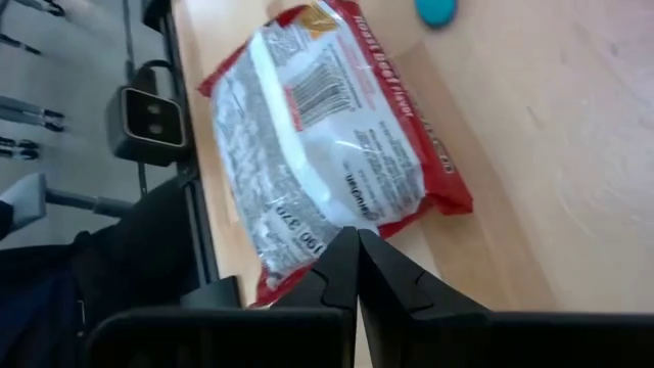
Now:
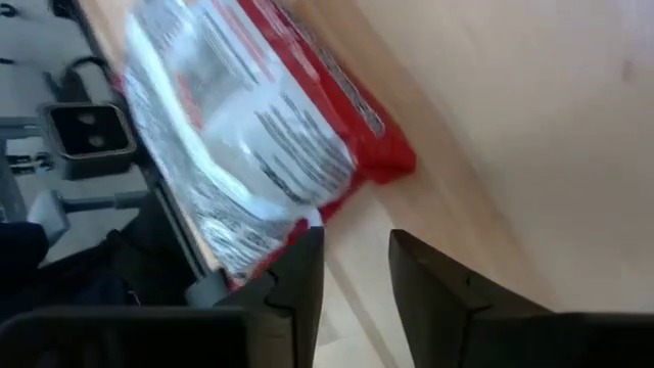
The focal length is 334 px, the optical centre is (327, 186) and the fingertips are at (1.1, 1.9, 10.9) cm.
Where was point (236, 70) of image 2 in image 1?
[345, 93]
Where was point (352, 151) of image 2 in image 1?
[426, 181]
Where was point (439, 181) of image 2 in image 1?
[484, 229]
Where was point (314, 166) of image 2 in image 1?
[391, 185]
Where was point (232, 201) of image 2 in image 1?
[308, 199]
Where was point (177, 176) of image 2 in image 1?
[247, 170]
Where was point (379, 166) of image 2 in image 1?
[445, 198]
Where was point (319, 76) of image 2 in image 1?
[412, 116]
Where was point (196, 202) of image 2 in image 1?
[267, 195]
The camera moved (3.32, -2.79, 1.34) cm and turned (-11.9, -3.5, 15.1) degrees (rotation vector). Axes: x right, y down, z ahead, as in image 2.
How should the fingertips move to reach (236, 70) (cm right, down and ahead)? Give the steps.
Same point in image 1: (345, 93)
Lens distortion: small
Corrected for the turn = (345, 93) rotated by (11.9, 3.5, -15.1) degrees = (331, 8)
Disparity in x = 331 - 236 = 95 px
Pixels from centre = 331 - 327 = 4 px
Depth = (focal length · move right - pixels from centre · move ahead) / disparity = (334 · 3.32 - 4 · 1.34) / 95 = (1108.88 - 5.36) / 95 = 1103.52 / 95 = 11.6 cm
Right of the camera = (x - centre x) · depth / focal length = (236 - 327) · 11.6 / 334 = -3.2 cm
Down from the camera = (y - centre y) · depth / focal length = (70 - 186) · 11.6 / 334 = -4.0 cm
Offset = (right, down, depth) - fingertips = (-3.2, -4.0, 11.6) - (1.1, 1.9, 10.9) = (-4.3, -5.9, 0.7) cm
Between the fingers? no
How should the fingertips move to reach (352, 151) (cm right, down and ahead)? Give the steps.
Same point in image 1: (426, 181)
Lens distortion: small
Corrected for the turn = (426, 181) rotated by (11.9, 3.5, -15.1) degrees = (438, 80)
Disparity in x = 438 - 352 = 86 px
Pixels from centre = 438 - 327 = 111 px
Depth = (focal length · move right - pixels from centre · move ahead) / disparity = (334 · 3.32 - 111 · 1.34) / 86 = (1108.88 - 148.74) / 86 = 960.14 / 86 = 11.2 cm
Right of the camera = (x - centre x) · depth / focal length = (352 - 327) · 11.2 / 334 = 0.8 cm
Down from the camera = (y - centre y) · depth / focal length = (151 - 186) · 11.2 / 334 = -1.2 cm
Offset = (right, down, depth) - fingertips = (0.8, -1.2, 11.2) - (1.1, 1.9, 10.9) = (-0.3, -3.1, 0.3) cm
Between the fingers? no
